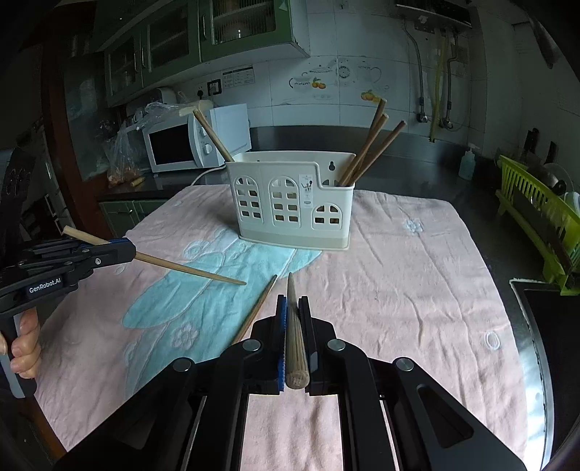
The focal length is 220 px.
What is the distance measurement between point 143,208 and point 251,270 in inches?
31.41

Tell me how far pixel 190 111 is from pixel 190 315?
3.027 ft

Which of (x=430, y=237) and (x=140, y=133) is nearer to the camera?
(x=430, y=237)

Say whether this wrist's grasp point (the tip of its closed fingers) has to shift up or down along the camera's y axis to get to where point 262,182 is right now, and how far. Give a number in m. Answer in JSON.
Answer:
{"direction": "up", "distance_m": 0.129}

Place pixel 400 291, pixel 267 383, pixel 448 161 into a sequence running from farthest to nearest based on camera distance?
1. pixel 448 161
2. pixel 400 291
3. pixel 267 383

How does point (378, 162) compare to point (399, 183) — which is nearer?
point (399, 183)

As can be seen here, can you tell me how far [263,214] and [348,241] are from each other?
14.3cm

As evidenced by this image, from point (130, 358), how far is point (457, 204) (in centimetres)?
80.1

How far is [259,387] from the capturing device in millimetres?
67

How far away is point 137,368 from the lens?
197 millimetres

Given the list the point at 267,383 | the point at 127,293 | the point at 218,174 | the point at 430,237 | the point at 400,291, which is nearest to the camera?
the point at 267,383

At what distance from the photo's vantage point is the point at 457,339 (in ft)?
0.65

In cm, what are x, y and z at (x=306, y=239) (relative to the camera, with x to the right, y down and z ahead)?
(2.7, -1.2, 35.3)

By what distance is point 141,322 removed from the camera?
253 millimetres

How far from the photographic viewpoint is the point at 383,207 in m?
0.46

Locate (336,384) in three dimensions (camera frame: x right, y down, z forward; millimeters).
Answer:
(16, 47, 65)

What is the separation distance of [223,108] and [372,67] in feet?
2.22

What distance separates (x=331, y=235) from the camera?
0.34 metres

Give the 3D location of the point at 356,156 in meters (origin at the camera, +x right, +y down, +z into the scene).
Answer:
(0.081, -0.108, 0.244)

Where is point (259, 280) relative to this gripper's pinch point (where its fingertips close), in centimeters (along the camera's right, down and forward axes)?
(-4.4, 1.2, 18.1)

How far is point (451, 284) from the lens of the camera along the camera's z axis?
266 mm

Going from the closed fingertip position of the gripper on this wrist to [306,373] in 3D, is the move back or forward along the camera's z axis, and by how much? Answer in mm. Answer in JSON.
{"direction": "back", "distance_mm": 64}

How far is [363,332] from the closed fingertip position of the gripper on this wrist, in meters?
0.15

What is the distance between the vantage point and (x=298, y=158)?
33.7 cm

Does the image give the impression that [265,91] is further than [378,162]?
Yes

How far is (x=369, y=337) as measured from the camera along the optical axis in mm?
226

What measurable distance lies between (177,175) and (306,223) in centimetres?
77.6
